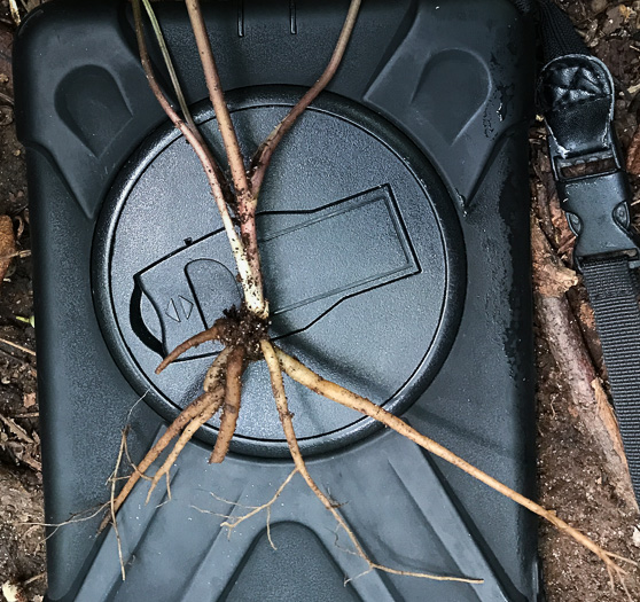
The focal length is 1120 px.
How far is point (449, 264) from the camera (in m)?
0.408
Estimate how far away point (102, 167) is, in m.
0.412
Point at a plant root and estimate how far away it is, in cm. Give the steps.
Pixel: (312, 484)
Edges: (262, 342), (406, 576)
Apparent span = sqrt((406 - 262)**2 + (576 - 342)**2) = 275 px
Actual span ~ 9.6 cm
Depth = focal length * actual span / apparent span = 1120 * 9.6 / 275 = 39.1 cm
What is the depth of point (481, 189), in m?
0.407
